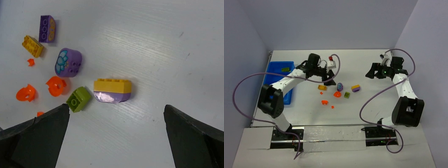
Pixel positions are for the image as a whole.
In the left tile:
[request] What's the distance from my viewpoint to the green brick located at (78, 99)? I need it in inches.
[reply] 13.4in
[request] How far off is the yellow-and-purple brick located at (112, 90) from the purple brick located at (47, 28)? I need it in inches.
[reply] 9.1in
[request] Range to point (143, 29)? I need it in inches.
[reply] 11.6in
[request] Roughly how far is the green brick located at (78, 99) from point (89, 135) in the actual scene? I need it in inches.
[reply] 3.3in
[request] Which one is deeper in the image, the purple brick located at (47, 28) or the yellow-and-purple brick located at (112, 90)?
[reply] The purple brick
